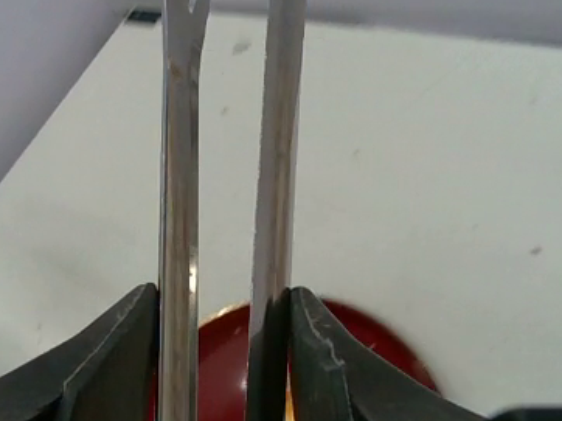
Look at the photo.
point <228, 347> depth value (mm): 573
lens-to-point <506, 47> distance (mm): 647
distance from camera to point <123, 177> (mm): 770
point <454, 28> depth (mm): 692
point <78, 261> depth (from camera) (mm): 721
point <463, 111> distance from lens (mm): 624
